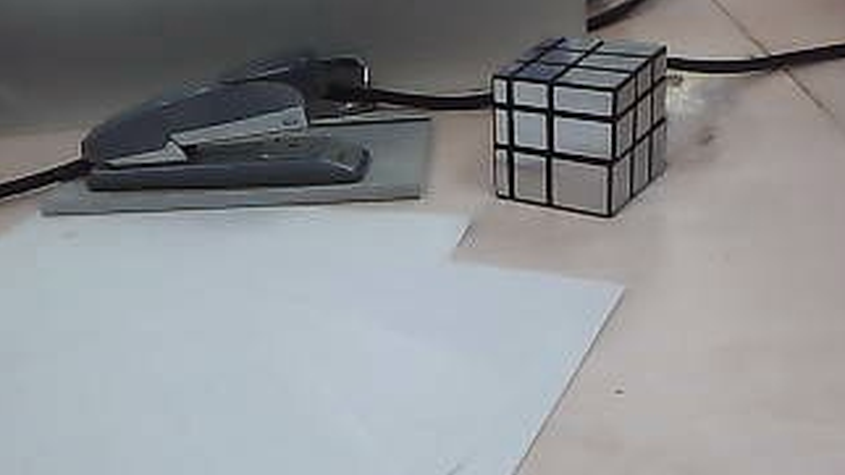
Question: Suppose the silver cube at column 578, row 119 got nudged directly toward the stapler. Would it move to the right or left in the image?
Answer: left

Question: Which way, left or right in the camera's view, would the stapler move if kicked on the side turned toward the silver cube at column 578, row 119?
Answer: left

